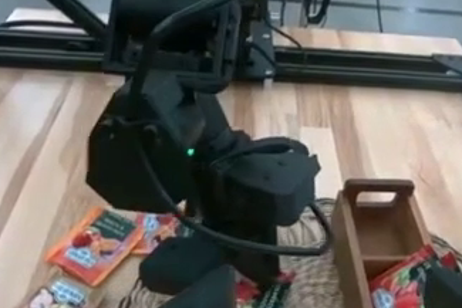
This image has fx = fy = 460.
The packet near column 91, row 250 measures 7.6 centimeters across.
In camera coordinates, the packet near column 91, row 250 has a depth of 44.0 centimeters.
